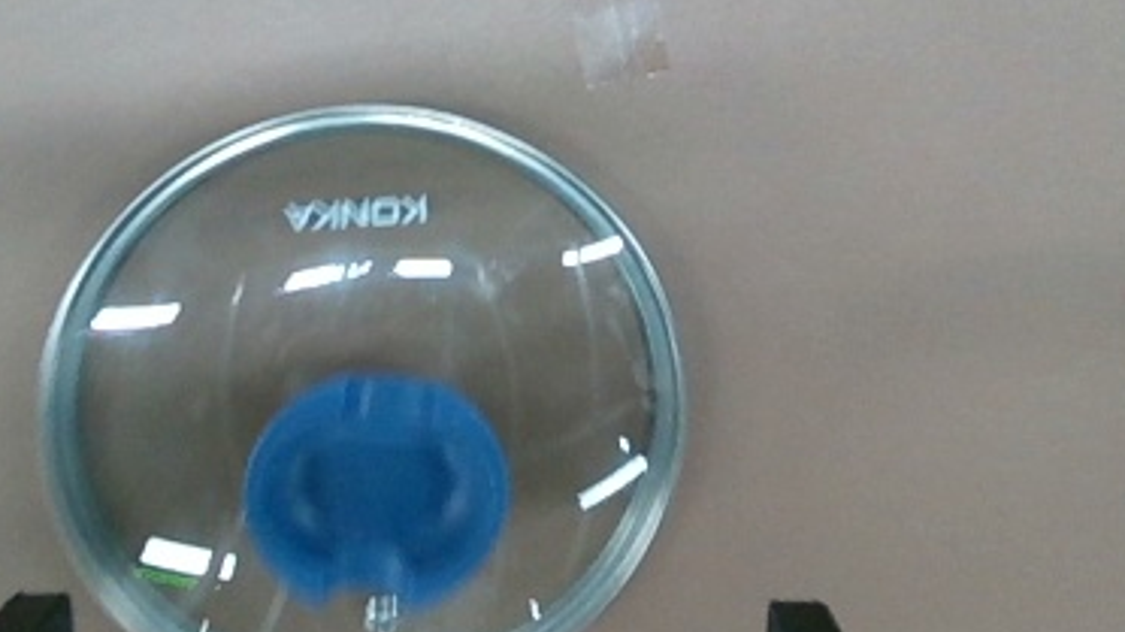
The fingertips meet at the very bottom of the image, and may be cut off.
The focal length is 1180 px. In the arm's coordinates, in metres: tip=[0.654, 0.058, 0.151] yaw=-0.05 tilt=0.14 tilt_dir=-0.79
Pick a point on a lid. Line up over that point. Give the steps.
Lid: pixel (364, 406)
Where the gripper would land: (399, 302)
Error right in the image ≈ -0.010 m
Error up in the image ≈ -0.015 m
Image right, in the arm's axes = (cos(yaw), sin(yaw)) = (cos(-0.05), sin(-0.05)) = (0.999, -0.050)
Image up, in the arm's axes = (-sin(yaw), cos(yaw)) = (0.050, 0.999)
Move = error right · image right + error up · image up = -0.010 · (0.999, -0.050) + (-0.015) · (0.050, 0.999) = (-0.011, -0.014) m
New position = tip + move = (0.654, 0.058) + (-0.011, -0.014) = (0.643, 0.044) m
Length of the move = √((-0.011)² + (-0.014)²) = 0.018 m
Lined up already (within 0.02 m)? 0.018 < 0.02, so yes
